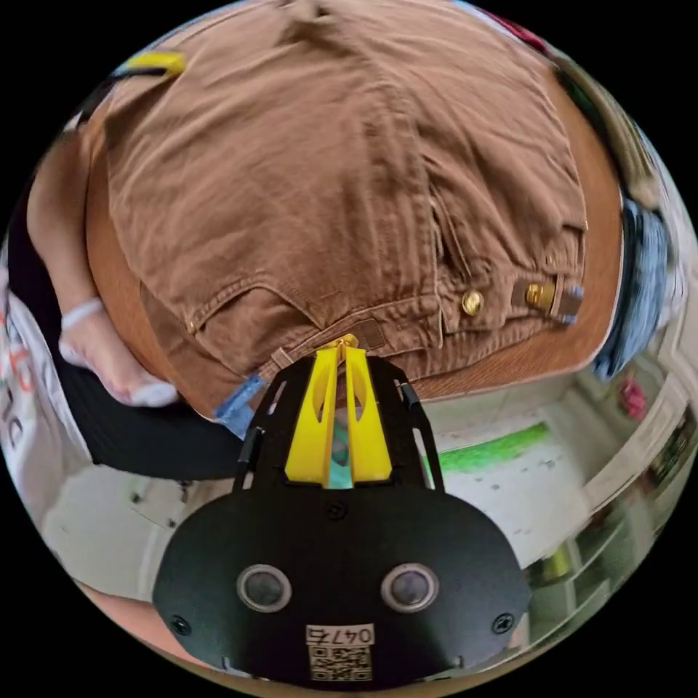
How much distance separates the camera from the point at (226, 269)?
It's roughly 172 millimeters from the lens.

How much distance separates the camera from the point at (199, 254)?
It's roughly 159 millimeters from the lens.

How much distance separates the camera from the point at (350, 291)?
It's roughly 191 millimeters from the lens.

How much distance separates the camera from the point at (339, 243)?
It's roughly 162 millimeters from the lens.

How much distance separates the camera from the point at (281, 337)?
It's roughly 219 millimeters from the lens.

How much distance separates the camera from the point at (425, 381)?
It's roughly 285 millimeters from the lens.

